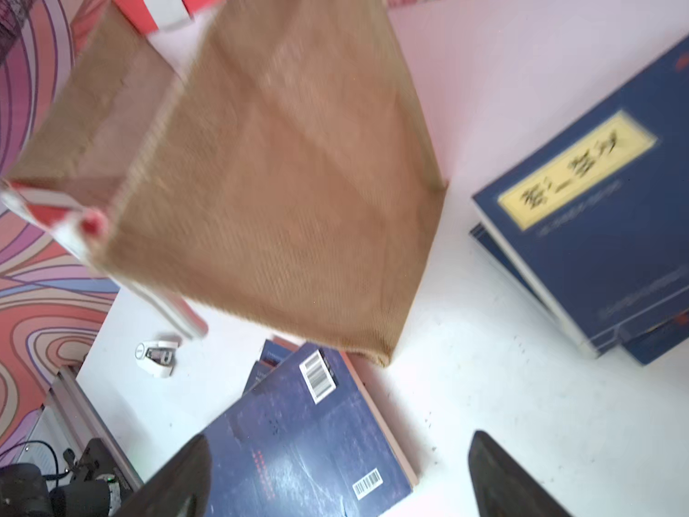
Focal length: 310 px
- A bar sliding in from the left side of the image would reach which one last, the barcode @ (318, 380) or the top book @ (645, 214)?
- The top book
- Does the top book fail to be nearer the lens than the barcode?
- No
- To reach the top book from the image centre, should the gripper move towards or away from the image's left edge?
- Away from
- Scanning upward from the bottom edge of the image, which of the barcode or the top book do you hit first?
- The barcode
